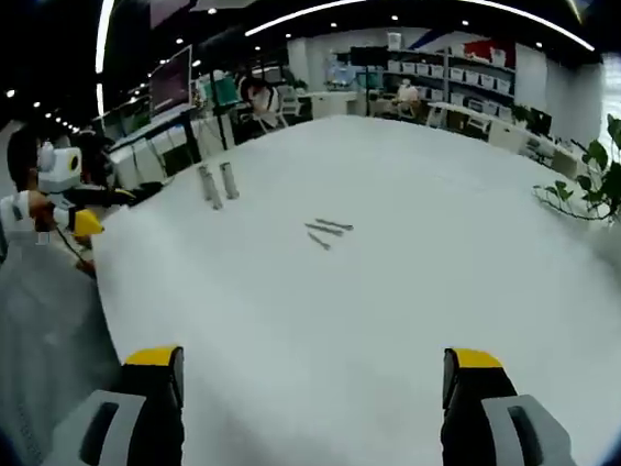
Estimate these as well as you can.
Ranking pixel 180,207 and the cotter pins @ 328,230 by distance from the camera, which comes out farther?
pixel 180,207

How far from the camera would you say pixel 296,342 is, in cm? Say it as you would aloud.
eighteen centimetres

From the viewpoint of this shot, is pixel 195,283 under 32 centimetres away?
yes

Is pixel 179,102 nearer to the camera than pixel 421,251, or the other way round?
pixel 421,251

